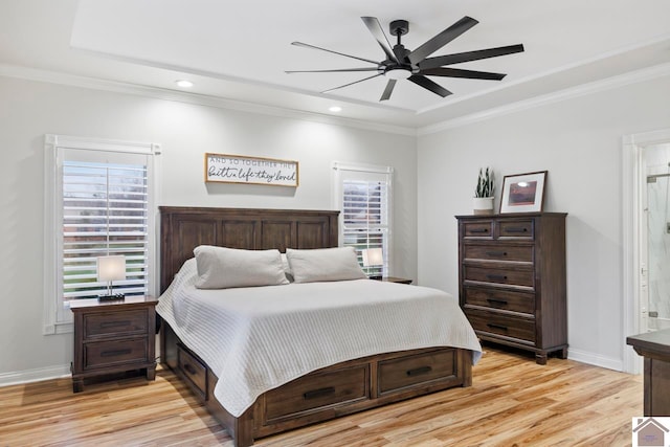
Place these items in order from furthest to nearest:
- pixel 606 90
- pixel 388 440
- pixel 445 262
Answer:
pixel 445 262 → pixel 606 90 → pixel 388 440

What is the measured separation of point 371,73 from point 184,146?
195 cm

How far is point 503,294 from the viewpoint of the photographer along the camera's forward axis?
4629 millimetres

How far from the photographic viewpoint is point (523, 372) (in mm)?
4031

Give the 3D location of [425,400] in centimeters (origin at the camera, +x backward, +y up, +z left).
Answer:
(-337, -130, -67)

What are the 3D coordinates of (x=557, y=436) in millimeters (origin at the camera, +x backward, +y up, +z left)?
(-2783, -1290, -1350)

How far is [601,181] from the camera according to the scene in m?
4.25

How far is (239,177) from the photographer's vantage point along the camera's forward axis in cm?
482

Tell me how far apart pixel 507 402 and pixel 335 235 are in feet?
8.56

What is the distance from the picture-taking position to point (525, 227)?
4.39m

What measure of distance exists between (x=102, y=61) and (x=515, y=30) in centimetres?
320

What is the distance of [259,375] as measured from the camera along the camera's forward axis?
8.75 feet

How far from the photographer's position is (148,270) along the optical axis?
4.29 meters

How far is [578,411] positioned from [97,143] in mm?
4382

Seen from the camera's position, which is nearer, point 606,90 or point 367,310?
point 367,310

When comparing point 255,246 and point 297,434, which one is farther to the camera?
point 255,246

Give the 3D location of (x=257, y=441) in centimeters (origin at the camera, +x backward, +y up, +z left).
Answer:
(-274, -130, 47)

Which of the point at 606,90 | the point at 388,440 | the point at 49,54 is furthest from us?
the point at 606,90

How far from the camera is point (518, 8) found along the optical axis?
9.72 feet

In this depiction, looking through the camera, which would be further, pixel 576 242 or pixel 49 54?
pixel 576 242

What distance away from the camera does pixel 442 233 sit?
5.88m

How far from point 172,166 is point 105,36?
4.55ft

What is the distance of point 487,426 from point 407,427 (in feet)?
1.66
